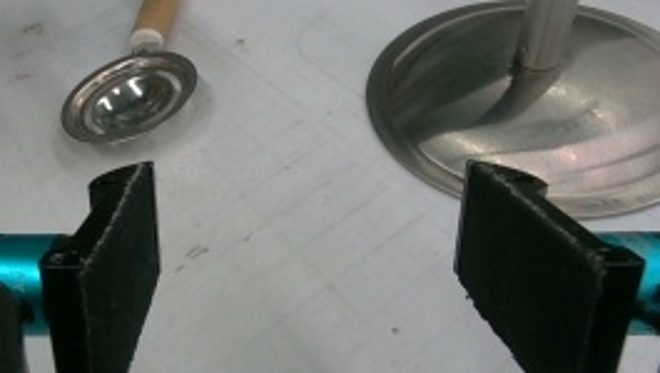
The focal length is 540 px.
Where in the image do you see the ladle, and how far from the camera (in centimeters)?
(130, 95), 27.0 centimeters

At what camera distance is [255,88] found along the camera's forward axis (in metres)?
0.28

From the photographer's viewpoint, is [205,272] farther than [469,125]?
No

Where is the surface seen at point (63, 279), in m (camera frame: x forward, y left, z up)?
(0.064, 0.033, -0.012)

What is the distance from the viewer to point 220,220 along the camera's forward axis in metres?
0.23

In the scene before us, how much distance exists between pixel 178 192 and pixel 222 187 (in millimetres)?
21

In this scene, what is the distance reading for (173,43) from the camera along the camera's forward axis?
318mm

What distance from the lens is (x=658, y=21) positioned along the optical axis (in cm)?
28.9

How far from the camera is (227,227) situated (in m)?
0.22

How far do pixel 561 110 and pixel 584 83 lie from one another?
0.066 feet

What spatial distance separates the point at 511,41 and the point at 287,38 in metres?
0.12

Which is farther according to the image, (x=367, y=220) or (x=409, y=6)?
(x=409, y=6)

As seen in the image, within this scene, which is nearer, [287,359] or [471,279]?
[471,279]

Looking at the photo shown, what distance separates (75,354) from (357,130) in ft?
0.66

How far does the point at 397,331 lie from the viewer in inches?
7.38

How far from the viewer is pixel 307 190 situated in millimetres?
233

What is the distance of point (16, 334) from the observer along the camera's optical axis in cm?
5.7

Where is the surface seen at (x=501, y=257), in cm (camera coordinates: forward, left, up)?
(9.3, -2.8, -1.2)
